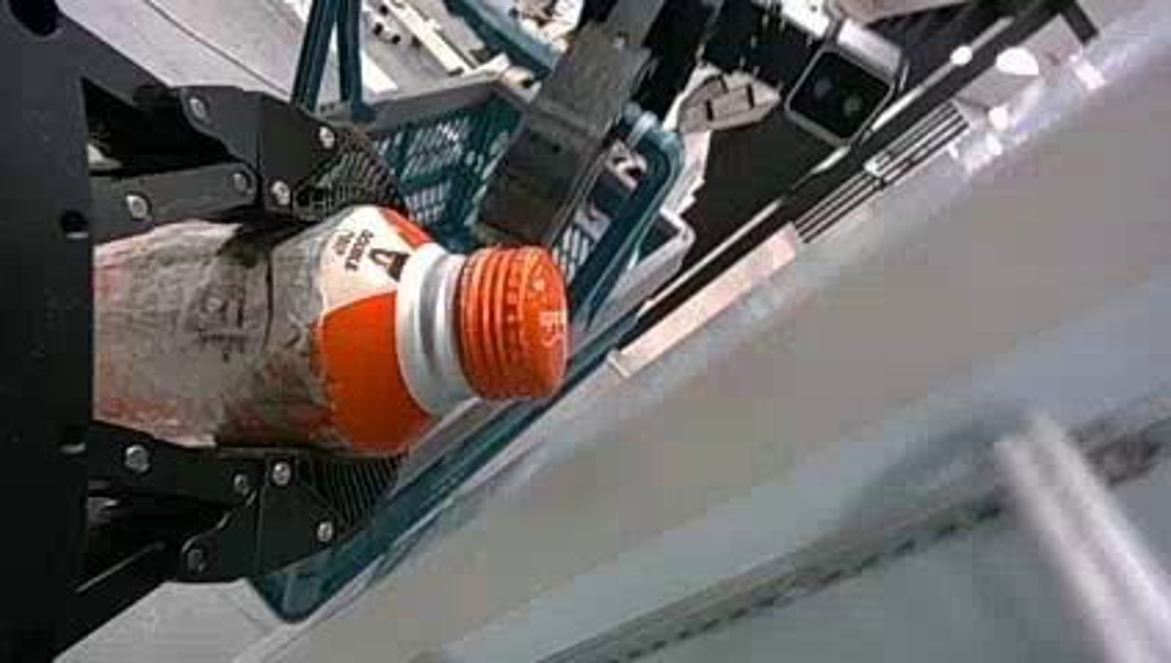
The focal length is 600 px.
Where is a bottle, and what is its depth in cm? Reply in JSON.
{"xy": [307, 335], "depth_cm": 13.2}
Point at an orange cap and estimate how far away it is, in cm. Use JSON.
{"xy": [515, 313], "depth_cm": 13.1}
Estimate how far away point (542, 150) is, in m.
0.220
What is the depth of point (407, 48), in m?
2.379
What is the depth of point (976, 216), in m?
0.155
